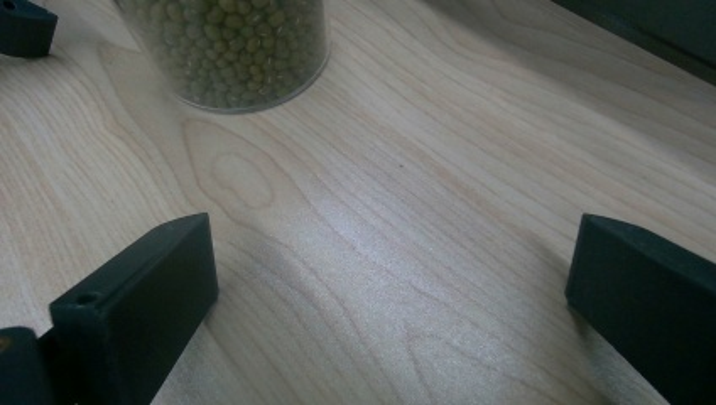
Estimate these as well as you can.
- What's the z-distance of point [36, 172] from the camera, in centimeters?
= 11.0
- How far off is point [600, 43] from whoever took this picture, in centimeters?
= 12.9
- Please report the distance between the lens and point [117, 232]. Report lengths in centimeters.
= 10.0
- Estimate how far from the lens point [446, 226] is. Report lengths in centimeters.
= 9.8
